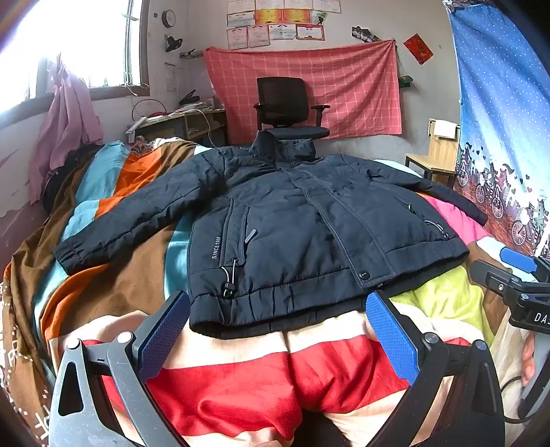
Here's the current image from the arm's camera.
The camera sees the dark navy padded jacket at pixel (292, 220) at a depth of 33.1 cm.
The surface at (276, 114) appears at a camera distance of 162.0 cm.
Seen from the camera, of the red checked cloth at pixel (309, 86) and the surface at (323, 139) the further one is the surface at (323, 139).
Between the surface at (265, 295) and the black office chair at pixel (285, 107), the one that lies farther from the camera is the black office chair at pixel (285, 107).
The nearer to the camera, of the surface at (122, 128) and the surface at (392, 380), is the surface at (392, 380).
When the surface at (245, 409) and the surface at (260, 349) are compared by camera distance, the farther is the surface at (260, 349).
